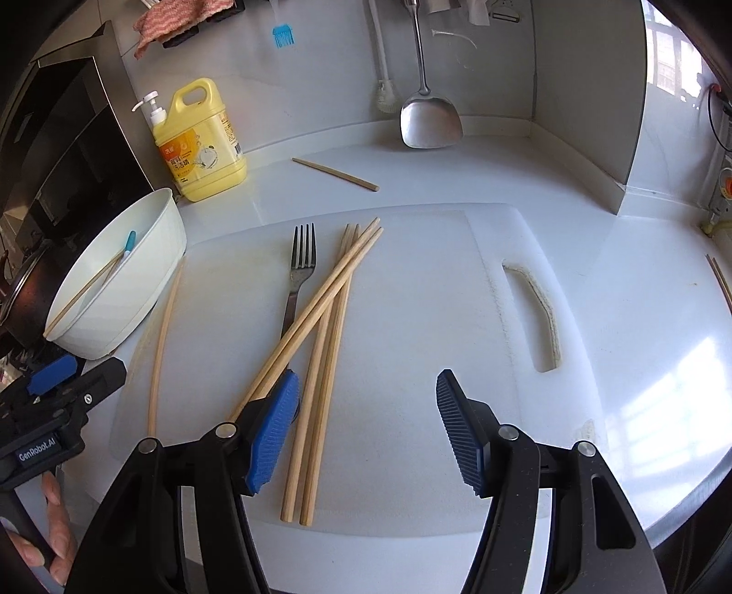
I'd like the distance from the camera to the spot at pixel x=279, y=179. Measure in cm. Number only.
40.0
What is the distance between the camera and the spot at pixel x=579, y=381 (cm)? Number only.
13.7
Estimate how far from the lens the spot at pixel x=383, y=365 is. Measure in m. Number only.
0.169
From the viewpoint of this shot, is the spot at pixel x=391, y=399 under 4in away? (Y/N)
N
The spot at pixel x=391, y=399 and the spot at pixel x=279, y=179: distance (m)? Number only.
0.391
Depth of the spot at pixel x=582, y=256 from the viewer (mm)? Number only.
207
